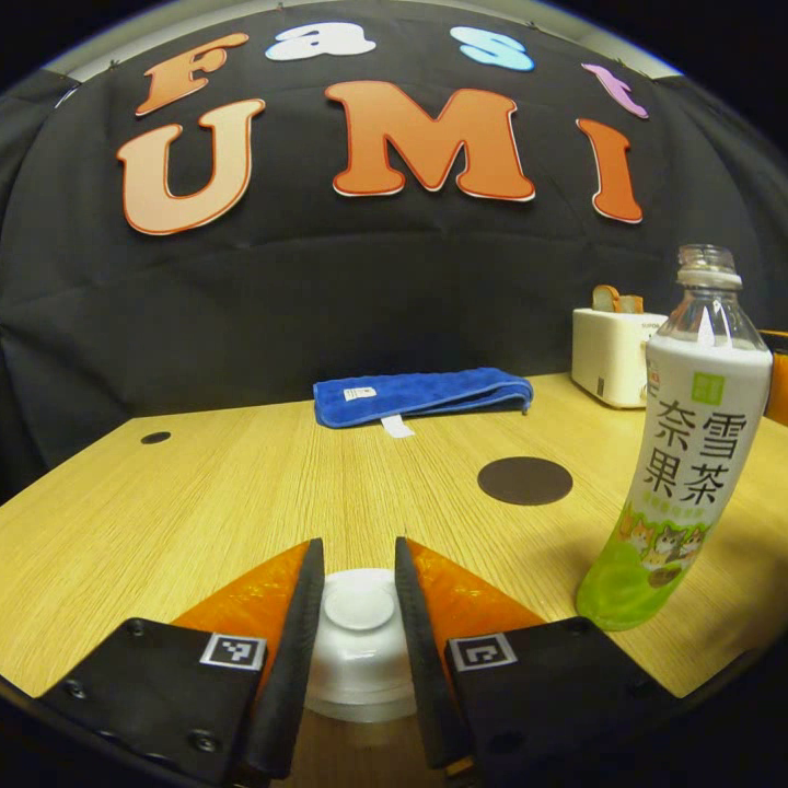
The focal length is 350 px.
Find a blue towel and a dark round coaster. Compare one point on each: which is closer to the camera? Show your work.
Blue towel: at (357, 401), depth ≈ 55.3 cm
Dark round coaster: at (522, 479), depth ≈ 30.4 cm
Comparison: 30.4 < 55.3
Closer to the camera: dark round coaster
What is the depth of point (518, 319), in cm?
55.7
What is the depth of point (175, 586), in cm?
19.8
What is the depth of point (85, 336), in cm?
52.0
